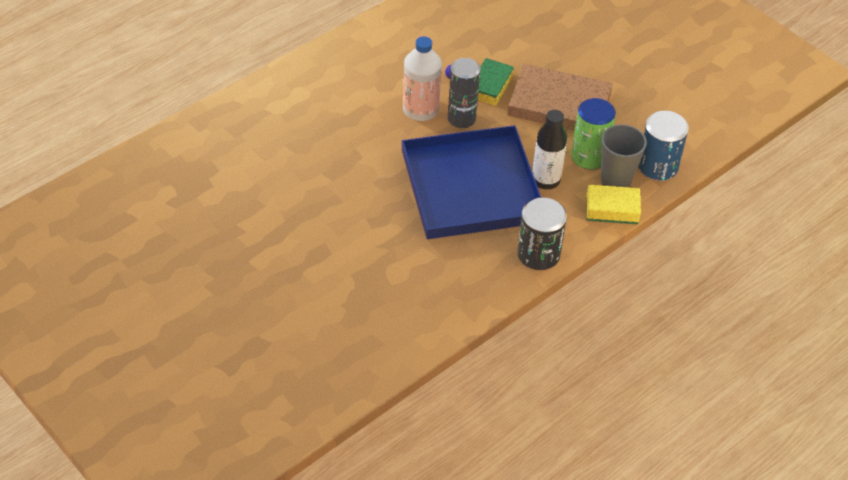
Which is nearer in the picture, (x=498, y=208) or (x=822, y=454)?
(x=498, y=208)

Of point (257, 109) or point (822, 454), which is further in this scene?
point (822, 454)

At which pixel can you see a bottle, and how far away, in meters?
[550,151], 2.491 meters

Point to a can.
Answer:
[463,92]

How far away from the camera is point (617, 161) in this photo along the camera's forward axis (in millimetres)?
2494

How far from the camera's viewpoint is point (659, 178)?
2.578 metres

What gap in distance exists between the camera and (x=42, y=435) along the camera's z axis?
3.030 m

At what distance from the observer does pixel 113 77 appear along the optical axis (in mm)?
3732

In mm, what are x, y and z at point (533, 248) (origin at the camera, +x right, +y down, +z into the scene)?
(182, 14, 2401)

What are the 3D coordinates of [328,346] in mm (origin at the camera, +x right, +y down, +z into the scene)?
(-154, 172, 2329)

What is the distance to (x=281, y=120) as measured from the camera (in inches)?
104.53

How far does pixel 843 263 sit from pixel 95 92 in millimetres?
1902

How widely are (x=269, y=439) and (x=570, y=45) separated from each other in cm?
105.0

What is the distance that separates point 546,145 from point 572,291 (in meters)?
0.897

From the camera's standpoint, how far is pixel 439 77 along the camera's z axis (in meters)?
2.608

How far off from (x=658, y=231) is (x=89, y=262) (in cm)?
152.2

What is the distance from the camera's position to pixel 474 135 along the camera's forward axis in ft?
8.610

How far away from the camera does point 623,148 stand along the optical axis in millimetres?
2561

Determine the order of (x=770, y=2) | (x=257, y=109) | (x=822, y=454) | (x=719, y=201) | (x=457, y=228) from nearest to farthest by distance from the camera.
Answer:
(x=457, y=228), (x=257, y=109), (x=822, y=454), (x=719, y=201), (x=770, y=2)
